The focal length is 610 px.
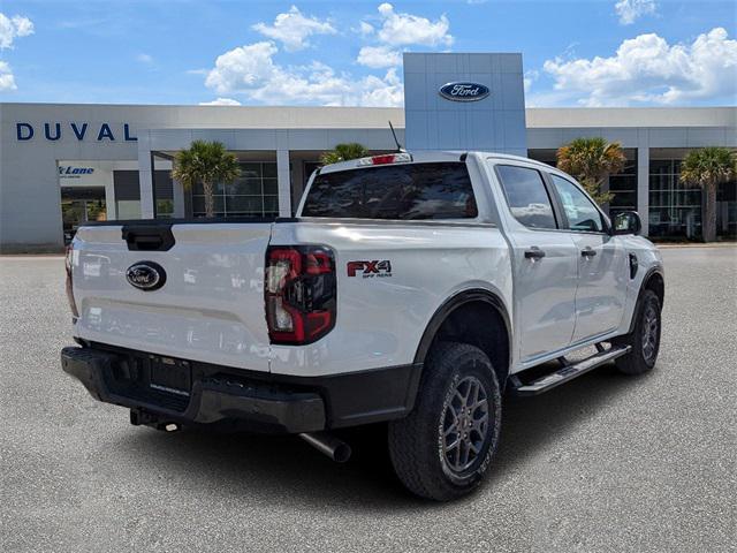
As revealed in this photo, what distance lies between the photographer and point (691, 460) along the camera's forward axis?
3.87 metres

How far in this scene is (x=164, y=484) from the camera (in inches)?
140

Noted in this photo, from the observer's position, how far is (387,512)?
322 centimetres

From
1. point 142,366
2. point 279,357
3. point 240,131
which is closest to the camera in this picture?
point 279,357

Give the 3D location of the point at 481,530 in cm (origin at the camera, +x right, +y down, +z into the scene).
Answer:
(56, 126, 305)

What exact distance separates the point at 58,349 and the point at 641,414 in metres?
6.31

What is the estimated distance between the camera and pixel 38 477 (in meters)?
3.65

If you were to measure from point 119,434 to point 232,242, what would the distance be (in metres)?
2.28

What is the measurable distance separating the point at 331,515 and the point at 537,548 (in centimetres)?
104

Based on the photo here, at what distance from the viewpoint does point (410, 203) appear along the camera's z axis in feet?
14.2

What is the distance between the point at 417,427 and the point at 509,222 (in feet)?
5.31

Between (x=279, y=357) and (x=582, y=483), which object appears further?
(x=582, y=483)

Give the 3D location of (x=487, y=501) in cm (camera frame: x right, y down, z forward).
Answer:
(66, 124, 338)

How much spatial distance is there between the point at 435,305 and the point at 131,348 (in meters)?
1.73

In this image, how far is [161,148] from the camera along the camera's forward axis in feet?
104

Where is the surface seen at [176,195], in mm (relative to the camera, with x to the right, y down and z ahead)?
(-11817, -5004, 37719)

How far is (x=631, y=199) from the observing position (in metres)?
38.5

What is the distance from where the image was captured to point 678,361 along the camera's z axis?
6598mm

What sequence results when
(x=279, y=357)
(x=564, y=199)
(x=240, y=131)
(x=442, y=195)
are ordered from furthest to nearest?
(x=240, y=131), (x=564, y=199), (x=442, y=195), (x=279, y=357)

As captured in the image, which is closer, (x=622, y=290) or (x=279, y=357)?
(x=279, y=357)

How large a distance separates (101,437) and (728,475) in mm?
4095

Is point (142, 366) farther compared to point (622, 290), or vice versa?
point (622, 290)

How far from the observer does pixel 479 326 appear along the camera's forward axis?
3854 millimetres
